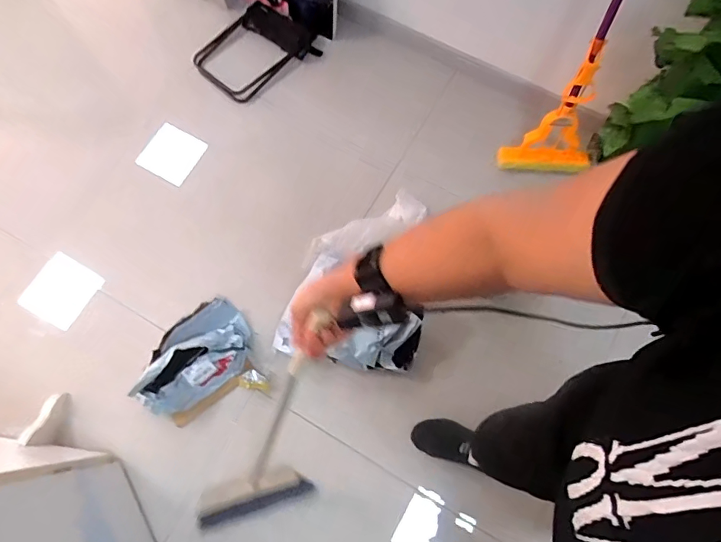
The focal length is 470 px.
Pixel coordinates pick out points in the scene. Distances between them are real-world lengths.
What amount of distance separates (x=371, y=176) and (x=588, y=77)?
712mm

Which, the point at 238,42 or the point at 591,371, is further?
the point at 238,42

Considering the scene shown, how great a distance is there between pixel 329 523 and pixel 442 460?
352mm

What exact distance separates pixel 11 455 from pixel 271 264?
0.79m

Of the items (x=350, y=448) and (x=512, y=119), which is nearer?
(x=350, y=448)

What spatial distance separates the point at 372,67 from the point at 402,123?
22.2 cm

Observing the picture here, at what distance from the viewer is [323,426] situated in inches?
50.18

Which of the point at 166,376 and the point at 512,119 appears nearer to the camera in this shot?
the point at 166,376

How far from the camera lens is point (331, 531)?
1.27 metres

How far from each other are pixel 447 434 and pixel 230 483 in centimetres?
57.1

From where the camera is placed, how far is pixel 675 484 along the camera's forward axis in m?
0.22

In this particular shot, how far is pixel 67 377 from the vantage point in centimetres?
130.3

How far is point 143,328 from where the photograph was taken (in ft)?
4.43

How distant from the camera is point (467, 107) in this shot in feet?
5.42

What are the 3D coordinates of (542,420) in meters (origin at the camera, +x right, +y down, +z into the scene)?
(0.280, 0.231, 0.729)

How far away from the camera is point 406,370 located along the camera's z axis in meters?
1.27

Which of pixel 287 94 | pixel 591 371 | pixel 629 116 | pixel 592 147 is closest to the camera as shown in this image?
pixel 591 371

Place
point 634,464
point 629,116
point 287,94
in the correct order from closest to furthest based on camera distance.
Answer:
point 634,464, point 629,116, point 287,94

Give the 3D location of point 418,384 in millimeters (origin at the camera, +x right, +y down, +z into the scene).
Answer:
(154, 303, 1268)

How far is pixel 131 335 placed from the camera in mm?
1347

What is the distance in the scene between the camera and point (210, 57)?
5.427 feet

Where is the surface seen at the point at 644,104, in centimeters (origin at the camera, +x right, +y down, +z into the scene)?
(69.0, -40.4, 114.9)

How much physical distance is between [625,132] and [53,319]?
1673 mm
